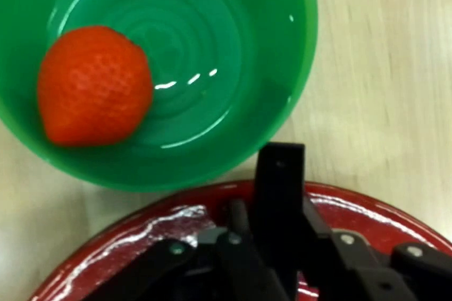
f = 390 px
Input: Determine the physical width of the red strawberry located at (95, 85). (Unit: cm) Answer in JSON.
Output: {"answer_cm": 4.3}
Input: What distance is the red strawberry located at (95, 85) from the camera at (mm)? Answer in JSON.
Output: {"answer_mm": 137}
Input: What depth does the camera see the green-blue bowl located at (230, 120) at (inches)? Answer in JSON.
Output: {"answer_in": 7.1}
